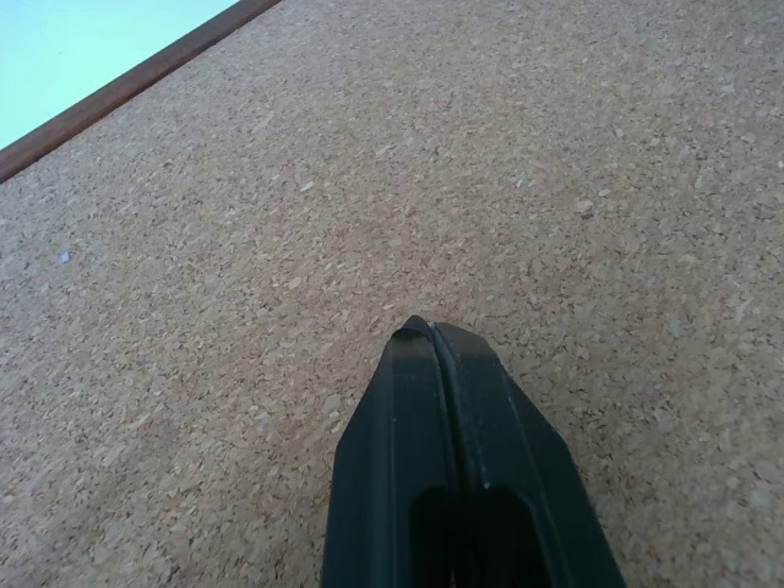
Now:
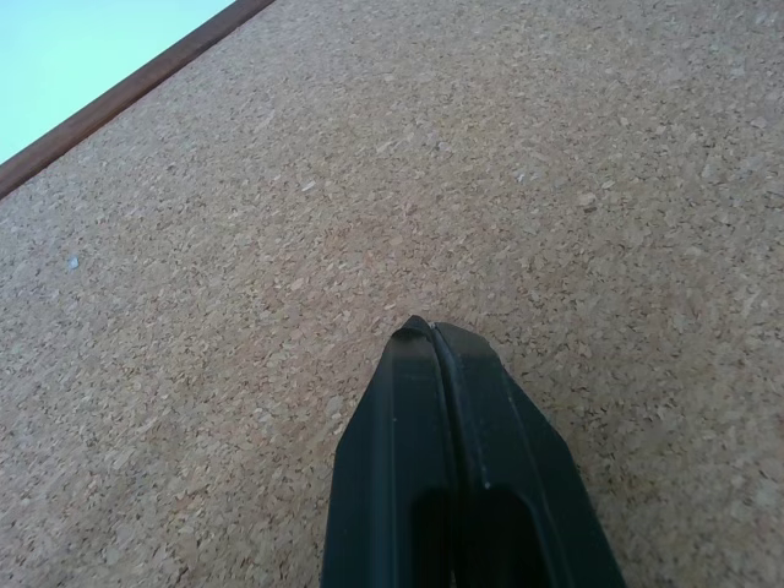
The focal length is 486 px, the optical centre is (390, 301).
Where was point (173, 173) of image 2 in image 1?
[169, 170]
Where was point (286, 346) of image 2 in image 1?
[283, 344]
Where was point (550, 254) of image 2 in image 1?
[548, 258]
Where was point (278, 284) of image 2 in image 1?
[276, 283]
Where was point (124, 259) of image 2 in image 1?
[117, 254]
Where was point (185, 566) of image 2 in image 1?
[177, 565]
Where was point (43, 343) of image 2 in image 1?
[31, 337]
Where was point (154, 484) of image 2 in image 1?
[146, 481]
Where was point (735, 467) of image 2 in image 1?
[730, 468]
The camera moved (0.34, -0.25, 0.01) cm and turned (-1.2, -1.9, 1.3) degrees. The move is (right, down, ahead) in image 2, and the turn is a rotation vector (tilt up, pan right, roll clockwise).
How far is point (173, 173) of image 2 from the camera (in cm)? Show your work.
Same point in image 1: (169, 170)
Lens distortion: small
Without the rotation = (169, 170) rotated by (1.2, 1.9, -1.3) degrees = (184, 166)
Disparity in x = 184 - 173 = 11 px
Pixels from centre = 184 - 390 = -206 px
Depth = (focal length * move right - pixels from centre * move ahead) / disparity = (486 * 0.34 - (-206) * 0.01) / 11 = (165.24 - (-2.06)) / 11 = 167.3 / 11 = 15.2 cm
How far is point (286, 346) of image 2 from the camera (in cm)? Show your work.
Same point in image 1: (283, 344)
Lens distortion: small
Without the rotation = (283, 344) rotated by (1.2, 1.9, -1.3) degrees = (301, 336)
Disparity in x = 301 - 286 = 15 px
Pixels from centre = 301 - 390 = -89 px
Depth = (focal length * move right - pixels from centre * move ahead) / disparity = (486 * 0.34 - (-89) * 0.01) / 15 = (165.24 - (-0.89)) / 15 = 166.13 / 15 = 11.1 cm
